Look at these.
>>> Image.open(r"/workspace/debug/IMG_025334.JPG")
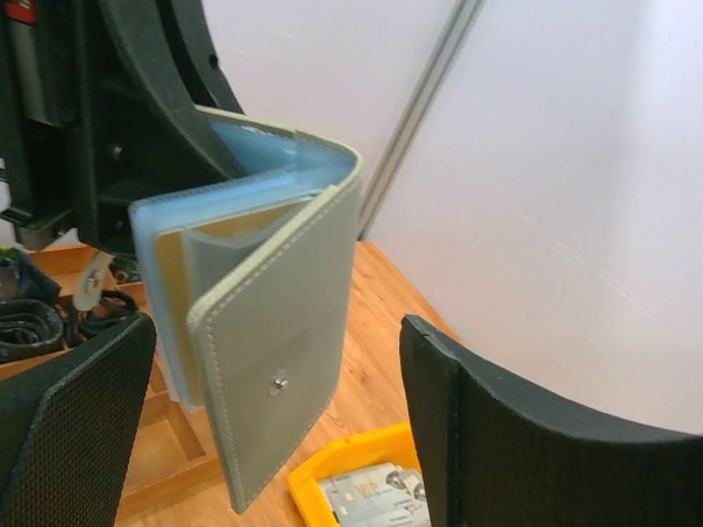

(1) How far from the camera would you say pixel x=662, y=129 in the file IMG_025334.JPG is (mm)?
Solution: 647
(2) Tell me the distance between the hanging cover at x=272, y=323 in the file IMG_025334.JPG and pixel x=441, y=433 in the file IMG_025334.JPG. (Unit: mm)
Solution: 49
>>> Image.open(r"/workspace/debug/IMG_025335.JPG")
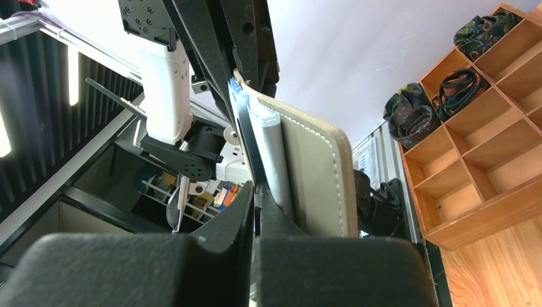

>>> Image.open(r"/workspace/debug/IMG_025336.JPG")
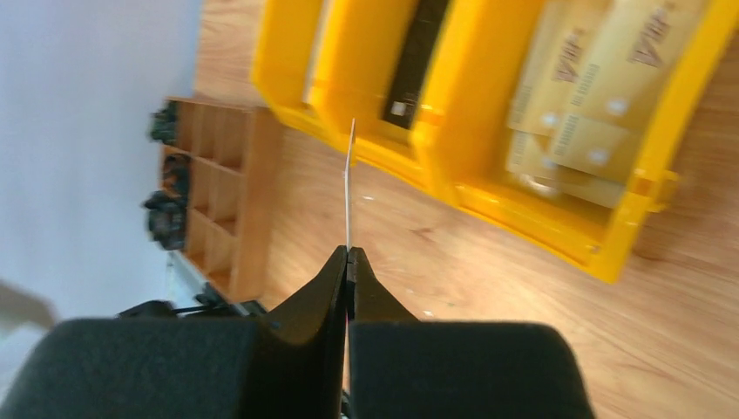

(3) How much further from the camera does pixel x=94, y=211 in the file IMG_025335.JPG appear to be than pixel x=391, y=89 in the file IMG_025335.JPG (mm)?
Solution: 3101
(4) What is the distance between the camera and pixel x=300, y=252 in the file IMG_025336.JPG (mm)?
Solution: 467
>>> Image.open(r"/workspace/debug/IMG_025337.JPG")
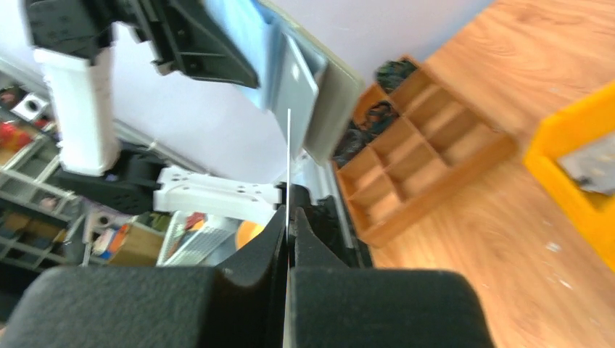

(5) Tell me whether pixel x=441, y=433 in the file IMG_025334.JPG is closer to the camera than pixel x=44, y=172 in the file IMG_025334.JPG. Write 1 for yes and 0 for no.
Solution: 1
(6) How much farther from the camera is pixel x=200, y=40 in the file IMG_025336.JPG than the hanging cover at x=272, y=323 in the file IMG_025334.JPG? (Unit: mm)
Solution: 559
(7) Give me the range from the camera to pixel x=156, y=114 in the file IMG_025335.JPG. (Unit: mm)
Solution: 404
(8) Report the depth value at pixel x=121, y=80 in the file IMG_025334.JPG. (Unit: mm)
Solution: 143
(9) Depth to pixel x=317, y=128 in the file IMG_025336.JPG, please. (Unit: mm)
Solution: 379
